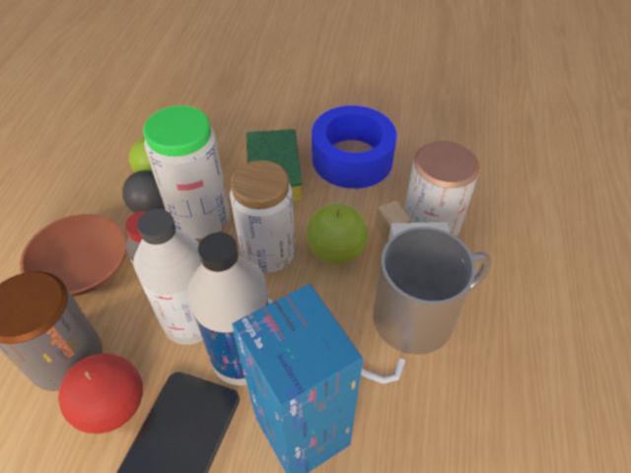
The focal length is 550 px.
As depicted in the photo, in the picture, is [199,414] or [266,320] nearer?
[266,320]

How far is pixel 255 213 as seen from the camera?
0.564 metres

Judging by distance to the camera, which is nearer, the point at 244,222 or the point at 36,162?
the point at 244,222

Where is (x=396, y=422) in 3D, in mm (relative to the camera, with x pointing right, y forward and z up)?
(80, 542, -183)

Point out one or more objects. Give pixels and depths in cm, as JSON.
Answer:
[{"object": "box", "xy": [300, 378], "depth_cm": 36.9}, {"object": "can", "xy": [37, 327], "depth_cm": 48.6}, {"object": "jar", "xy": [263, 214], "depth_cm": 56.4}]

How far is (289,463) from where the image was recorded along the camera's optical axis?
18.05 inches

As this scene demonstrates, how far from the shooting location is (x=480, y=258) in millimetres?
554

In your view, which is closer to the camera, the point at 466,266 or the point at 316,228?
the point at 466,266

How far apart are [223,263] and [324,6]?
73.4cm

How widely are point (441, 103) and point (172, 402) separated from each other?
0.576 m

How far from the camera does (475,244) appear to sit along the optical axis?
2.218 feet

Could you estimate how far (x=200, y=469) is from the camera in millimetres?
510

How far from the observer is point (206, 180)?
611 mm

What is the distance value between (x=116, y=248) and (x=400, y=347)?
1.140 ft

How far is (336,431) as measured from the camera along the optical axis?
46.8 centimetres

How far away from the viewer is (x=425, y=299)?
0.624 m

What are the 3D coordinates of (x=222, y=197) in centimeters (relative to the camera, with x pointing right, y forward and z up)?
(-10.9, 65.5, 4.6)

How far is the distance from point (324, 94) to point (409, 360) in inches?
17.85
